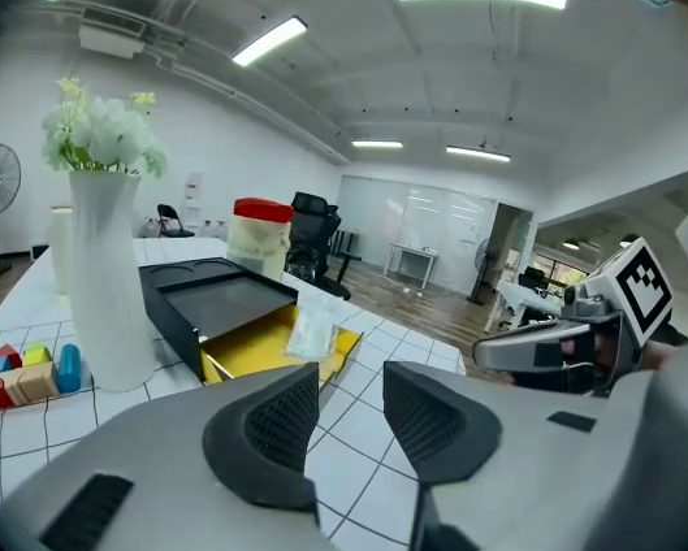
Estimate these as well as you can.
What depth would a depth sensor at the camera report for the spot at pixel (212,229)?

about 3.18 metres

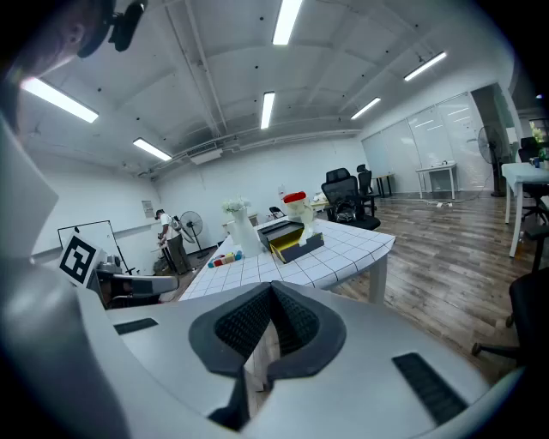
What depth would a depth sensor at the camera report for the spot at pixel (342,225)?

about 0.65 metres

